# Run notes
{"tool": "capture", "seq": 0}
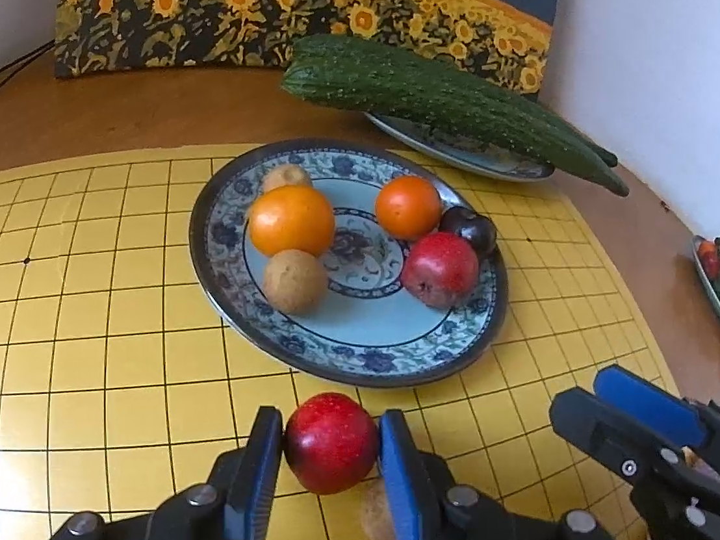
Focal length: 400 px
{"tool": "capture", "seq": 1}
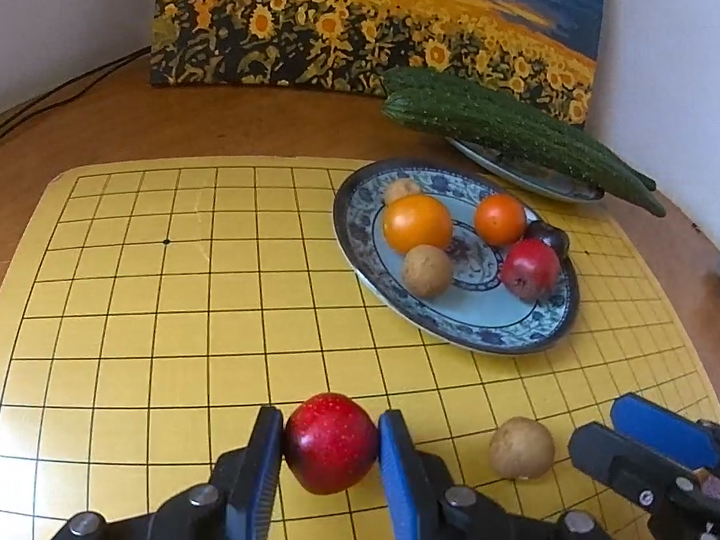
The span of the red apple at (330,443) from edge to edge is 3 centimeters.
